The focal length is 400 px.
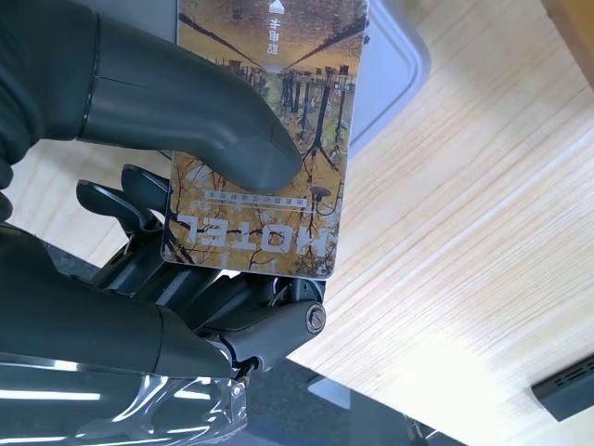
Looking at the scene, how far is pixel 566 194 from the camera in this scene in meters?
0.212

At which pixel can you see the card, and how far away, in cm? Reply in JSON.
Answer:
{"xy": [324, 139], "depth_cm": 11.9}

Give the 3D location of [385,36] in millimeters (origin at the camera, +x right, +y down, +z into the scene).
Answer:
(28, -58, 126)

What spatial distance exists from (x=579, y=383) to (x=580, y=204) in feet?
0.550

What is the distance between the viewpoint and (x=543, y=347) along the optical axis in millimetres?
292

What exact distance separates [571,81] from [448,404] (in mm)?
250

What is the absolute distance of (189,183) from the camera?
0.119 m

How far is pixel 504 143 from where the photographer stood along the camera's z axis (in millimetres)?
188

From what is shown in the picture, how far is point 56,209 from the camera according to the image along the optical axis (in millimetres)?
174

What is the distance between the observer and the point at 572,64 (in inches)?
6.64

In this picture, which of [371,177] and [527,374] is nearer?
[371,177]

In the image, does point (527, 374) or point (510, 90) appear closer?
point (510, 90)

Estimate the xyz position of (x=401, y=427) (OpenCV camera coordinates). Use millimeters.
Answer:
(341, 672, 1303)

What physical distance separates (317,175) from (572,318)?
254mm

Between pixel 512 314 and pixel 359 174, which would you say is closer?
pixel 359 174

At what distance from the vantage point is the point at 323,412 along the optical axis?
5.706ft

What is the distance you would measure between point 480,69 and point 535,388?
0.889ft

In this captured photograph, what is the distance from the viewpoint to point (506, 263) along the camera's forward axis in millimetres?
235
